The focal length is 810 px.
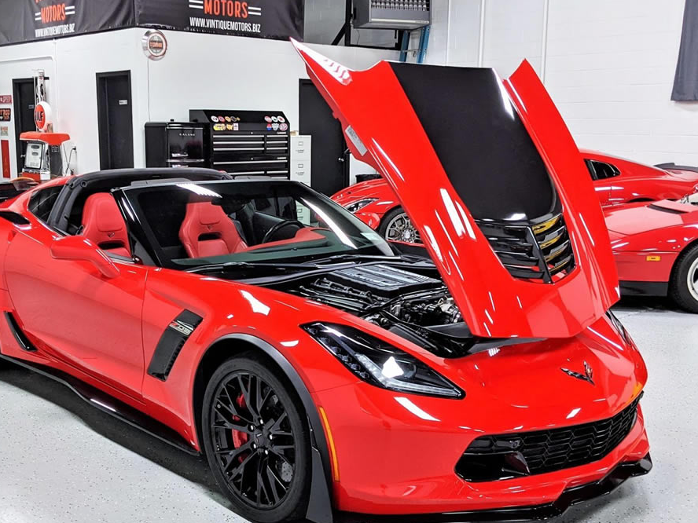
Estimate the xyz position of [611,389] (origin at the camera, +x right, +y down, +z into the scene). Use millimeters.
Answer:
(819, 402, 2557)

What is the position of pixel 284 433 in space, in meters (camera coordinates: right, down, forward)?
(-0.20, 0.52, 2.43)

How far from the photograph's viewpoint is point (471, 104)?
3.12 metres

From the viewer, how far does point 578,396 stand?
2.45 meters

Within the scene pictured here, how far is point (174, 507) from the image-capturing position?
107 inches

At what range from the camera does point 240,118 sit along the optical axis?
1051 cm

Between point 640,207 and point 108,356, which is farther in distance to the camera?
point 640,207

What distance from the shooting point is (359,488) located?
2303 millimetres

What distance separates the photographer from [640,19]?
10.2 m

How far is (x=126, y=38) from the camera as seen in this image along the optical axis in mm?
9904

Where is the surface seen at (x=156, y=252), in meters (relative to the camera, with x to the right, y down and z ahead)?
(-0.75, -0.04, 3.13)

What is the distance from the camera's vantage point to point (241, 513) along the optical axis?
2642mm

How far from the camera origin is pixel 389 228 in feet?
25.3

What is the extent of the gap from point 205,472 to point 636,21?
29.9 ft

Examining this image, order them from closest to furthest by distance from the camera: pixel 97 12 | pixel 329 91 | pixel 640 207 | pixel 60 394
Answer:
pixel 329 91
pixel 60 394
pixel 640 207
pixel 97 12

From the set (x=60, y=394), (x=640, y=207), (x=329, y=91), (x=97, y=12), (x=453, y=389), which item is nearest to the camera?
(x=453, y=389)

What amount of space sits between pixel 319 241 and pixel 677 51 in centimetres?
789

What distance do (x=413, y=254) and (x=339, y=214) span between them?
39cm

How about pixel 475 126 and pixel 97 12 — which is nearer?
pixel 475 126

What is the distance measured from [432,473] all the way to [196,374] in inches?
35.0

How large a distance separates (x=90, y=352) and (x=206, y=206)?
0.78 m

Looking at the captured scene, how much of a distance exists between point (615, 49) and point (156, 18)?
225 inches

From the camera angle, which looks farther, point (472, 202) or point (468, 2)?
point (468, 2)
